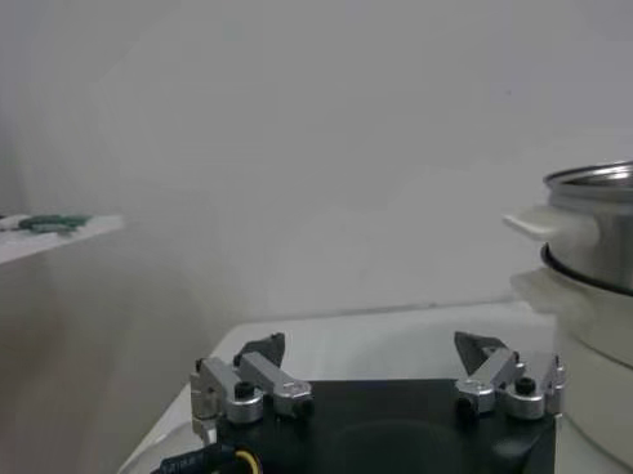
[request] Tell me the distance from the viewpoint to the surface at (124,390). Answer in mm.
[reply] Around 810 millimeters.
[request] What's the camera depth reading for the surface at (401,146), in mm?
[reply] 645 millimeters.
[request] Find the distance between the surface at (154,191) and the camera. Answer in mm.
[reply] It's 716 millimeters away.
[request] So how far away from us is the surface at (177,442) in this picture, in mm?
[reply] That's 425 millimeters.
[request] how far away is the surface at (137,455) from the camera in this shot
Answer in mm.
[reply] Depth: 421 millimeters.
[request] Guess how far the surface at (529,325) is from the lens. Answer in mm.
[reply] The camera is 575 millimeters from the surface at (529,325).
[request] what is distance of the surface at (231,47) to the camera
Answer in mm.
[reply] Close to 647 millimeters.
